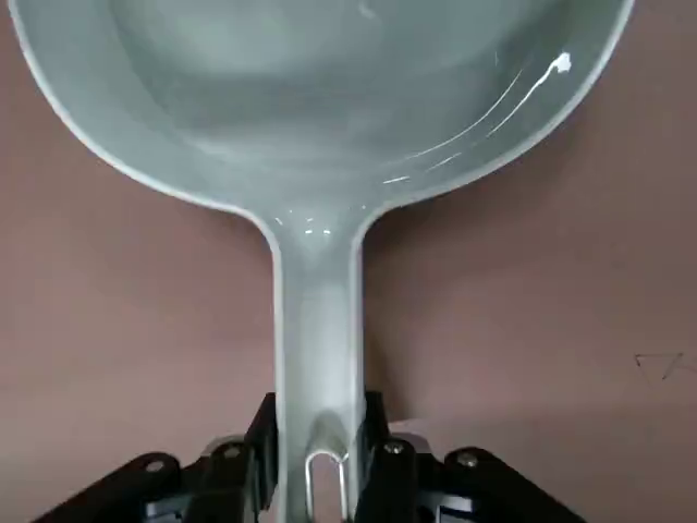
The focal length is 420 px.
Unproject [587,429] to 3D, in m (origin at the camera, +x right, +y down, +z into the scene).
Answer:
(0.120, 0.084, 0.212)

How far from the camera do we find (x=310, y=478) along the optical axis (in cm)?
13.7

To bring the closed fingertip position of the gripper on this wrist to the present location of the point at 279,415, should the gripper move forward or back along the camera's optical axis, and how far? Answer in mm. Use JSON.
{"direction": "back", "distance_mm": 20}

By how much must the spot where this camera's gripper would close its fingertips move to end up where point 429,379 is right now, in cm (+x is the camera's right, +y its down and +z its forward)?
(4.9, 0.4, 5.6)

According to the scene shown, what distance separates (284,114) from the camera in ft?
0.639

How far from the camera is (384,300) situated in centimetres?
20.6

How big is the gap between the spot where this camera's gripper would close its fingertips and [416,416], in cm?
7.7

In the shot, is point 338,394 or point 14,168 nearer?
point 338,394

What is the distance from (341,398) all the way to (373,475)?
0.138 feet

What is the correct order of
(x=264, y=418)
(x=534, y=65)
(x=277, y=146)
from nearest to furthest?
(x=264, y=418) < (x=534, y=65) < (x=277, y=146)

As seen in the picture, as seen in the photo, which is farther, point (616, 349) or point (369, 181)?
point (616, 349)

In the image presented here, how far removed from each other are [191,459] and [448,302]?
0.161 metres

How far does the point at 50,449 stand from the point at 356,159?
23.0 centimetres

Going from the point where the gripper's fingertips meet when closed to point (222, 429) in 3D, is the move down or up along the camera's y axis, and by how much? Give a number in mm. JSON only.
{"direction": "down", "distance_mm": 34}

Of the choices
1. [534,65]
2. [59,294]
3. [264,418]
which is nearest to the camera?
[264,418]

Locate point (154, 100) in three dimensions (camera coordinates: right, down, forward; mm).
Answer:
(-88, -73, 187)

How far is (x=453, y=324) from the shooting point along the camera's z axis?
206 mm

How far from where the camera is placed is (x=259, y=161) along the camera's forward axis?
189 millimetres

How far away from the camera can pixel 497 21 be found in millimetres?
179

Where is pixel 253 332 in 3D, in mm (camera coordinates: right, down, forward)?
(-49, 35, 213)

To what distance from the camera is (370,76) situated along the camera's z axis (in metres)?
0.194

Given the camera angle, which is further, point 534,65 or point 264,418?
point 534,65

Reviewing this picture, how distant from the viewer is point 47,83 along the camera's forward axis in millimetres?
142

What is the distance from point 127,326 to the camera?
0.712 feet

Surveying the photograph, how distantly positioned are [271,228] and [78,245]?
13.1 cm

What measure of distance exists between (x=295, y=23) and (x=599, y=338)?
206 millimetres

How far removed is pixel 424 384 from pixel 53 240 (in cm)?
20.1
